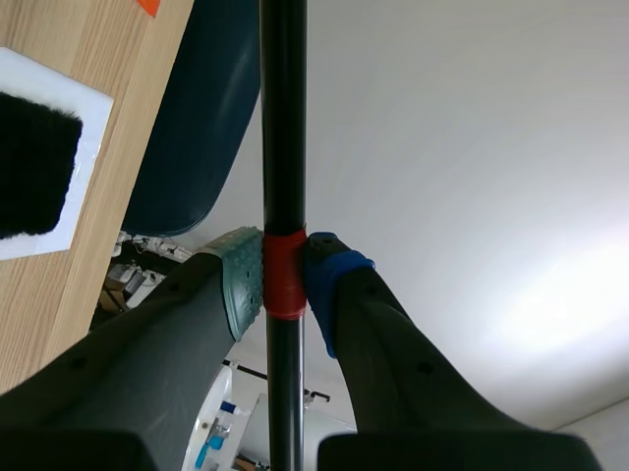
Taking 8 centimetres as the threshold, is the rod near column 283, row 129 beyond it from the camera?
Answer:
Yes
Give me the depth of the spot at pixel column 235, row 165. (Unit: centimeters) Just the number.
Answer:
142.8
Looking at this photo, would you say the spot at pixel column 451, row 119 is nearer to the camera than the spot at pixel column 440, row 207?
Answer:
Yes
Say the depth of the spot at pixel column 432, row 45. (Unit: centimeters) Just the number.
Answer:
97.6
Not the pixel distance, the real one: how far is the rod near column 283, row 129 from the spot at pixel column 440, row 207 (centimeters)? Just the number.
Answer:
125.4
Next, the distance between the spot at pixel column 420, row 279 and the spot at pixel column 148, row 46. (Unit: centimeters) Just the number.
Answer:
132.7
